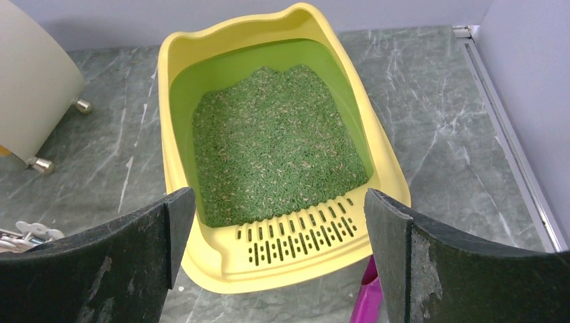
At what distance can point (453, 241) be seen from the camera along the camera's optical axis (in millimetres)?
78

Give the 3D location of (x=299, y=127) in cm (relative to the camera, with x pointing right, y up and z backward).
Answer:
(1.4, 5.1, -45.9)

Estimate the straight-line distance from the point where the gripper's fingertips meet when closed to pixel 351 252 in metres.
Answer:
0.195

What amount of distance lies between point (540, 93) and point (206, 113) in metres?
0.533

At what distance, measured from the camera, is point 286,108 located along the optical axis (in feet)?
1.560

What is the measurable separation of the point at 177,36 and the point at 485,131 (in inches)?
19.11

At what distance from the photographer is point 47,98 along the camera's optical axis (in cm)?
43.3

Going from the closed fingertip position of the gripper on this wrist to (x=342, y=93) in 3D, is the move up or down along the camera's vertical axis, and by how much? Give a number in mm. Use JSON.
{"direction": "up", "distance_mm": 124}

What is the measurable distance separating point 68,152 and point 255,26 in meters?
0.391

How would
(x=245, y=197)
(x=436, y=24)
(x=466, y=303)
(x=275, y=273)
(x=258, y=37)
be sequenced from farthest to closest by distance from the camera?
1. (x=436, y=24)
2. (x=258, y=37)
3. (x=245, y=197)
4. (x=275, y=273)
5. (x=466, y=303)

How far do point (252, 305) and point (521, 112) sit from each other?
1.731 feet

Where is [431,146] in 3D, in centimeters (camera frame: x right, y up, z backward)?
(22.5, 2.2, -46.1)

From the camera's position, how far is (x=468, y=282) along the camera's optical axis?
0.206ft

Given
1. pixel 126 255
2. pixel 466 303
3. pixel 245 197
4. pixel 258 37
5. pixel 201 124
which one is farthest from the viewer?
pixel 201 124

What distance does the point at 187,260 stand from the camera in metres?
0.321

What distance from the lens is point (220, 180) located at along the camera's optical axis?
1.427ft

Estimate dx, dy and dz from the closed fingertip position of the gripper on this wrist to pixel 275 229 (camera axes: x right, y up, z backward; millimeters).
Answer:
(-11, -59, -178)

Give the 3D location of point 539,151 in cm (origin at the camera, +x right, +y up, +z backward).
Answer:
(39.3, 1.3, -45.5)

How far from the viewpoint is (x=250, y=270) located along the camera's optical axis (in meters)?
0.303

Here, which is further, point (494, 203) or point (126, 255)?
point (494, 203)

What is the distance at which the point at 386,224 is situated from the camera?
11.4 cm

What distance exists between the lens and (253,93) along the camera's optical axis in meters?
0.499

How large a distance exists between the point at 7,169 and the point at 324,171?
539 millimetres

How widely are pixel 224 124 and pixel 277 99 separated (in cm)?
9.7

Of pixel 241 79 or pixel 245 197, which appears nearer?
pixel 245 197

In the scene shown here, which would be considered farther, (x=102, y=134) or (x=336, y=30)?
(x=336, y=30)

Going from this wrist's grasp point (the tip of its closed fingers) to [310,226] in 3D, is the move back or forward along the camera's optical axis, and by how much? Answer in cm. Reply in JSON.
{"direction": "forward", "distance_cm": 17.5}
